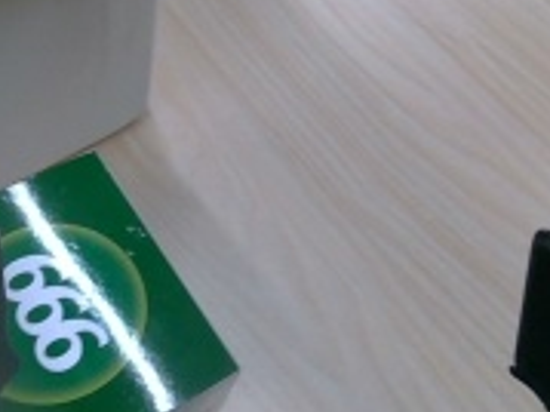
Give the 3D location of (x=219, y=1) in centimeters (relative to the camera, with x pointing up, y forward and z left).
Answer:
(10.8, 35.3, 3.0)

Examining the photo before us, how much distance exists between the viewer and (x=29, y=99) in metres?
0.235

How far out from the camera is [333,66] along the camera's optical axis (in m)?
0.343

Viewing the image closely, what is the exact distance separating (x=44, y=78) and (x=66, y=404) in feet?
0.390

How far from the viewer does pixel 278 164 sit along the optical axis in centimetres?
30.8

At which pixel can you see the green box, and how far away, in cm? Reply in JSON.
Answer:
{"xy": [81, 327], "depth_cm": 18.0}

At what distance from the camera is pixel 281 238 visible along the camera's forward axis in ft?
0.952

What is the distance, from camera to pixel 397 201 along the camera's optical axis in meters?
0.309

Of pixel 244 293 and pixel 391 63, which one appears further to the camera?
pixel 391 63

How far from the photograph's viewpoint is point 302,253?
0.288 metres

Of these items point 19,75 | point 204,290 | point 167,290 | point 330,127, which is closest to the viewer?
point 167,290

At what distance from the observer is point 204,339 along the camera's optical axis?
18.6 cm

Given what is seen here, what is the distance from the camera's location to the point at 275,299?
0.276 metres

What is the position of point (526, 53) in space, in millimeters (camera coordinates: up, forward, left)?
(80, 367, -130)

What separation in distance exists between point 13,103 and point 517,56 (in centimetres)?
26.0

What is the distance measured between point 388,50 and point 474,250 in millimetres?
115

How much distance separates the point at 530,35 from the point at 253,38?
5.90 inches

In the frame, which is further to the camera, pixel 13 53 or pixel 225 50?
pixel 225 50
